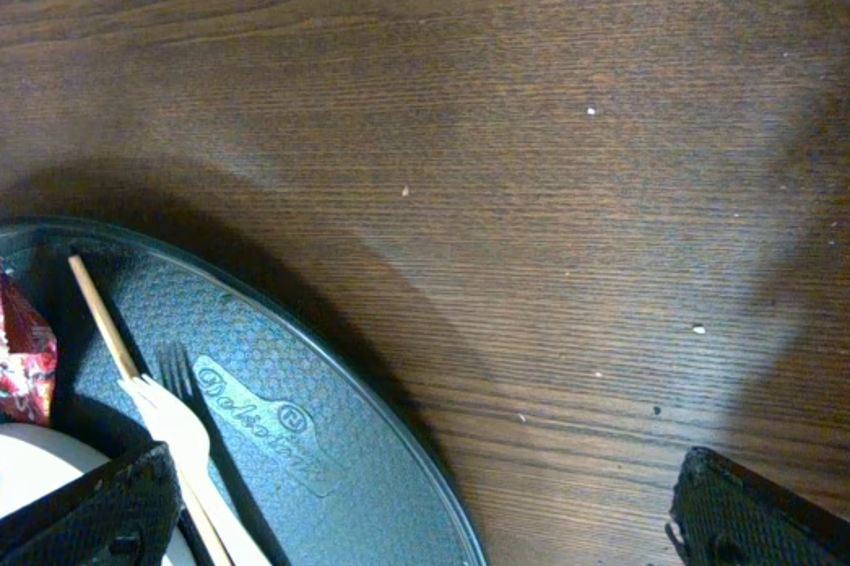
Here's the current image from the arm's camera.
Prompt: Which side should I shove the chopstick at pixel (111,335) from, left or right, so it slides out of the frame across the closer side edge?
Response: Right.

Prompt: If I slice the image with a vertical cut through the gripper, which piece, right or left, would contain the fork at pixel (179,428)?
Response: Left.

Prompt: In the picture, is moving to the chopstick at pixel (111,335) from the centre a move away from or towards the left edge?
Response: Towards.

